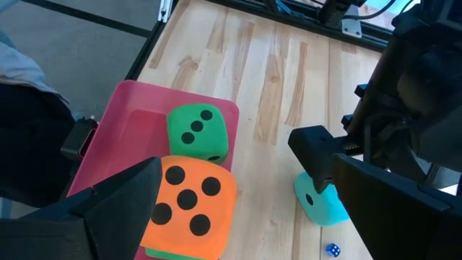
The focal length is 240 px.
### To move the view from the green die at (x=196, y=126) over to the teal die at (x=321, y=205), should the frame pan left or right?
right

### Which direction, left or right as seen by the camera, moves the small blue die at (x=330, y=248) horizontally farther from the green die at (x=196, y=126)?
right

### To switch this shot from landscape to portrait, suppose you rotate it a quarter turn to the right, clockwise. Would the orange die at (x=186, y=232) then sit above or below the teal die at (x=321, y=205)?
above

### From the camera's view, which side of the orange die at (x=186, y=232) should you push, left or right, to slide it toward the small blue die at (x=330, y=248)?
left

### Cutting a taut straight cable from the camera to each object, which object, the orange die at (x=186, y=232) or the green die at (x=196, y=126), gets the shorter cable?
the orange die

